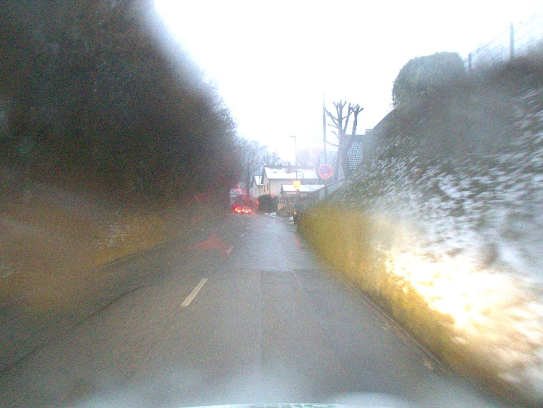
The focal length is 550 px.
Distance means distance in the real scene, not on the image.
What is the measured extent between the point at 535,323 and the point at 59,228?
11.5 meters

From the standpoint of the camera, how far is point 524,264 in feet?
18.3

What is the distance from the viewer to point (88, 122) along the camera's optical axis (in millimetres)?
17858

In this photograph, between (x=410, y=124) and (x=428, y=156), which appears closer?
(x=428, y=156)

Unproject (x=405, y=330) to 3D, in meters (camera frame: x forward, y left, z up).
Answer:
(6.88, -1.68, -1.51)

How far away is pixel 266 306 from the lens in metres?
8.47

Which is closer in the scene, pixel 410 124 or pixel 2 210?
pixel 2 210

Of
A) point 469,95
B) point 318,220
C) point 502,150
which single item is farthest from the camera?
point 318,220

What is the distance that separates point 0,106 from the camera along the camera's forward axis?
14.4 m

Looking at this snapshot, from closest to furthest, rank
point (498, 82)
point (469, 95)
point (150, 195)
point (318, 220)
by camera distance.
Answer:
point (498, 82) → point (469, 95) → point (318, 220) → point (150, 195)

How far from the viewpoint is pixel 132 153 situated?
23.5 meters

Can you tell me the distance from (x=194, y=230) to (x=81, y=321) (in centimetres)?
2497

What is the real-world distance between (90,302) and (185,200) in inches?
1036

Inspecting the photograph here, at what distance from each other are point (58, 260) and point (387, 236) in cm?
690

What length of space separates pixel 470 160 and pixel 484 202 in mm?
1874

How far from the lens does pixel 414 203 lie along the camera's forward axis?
9.83 meters

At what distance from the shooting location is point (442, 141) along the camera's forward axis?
11061mm

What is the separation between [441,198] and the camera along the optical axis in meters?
8.97

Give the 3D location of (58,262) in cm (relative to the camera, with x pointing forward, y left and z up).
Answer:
(1146, 448, -118)

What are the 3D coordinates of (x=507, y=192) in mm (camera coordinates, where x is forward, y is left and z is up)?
(6986, -2991, 138)

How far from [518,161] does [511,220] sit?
1.58 metres

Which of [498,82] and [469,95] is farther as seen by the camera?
[469,95]

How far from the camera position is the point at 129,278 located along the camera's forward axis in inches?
472
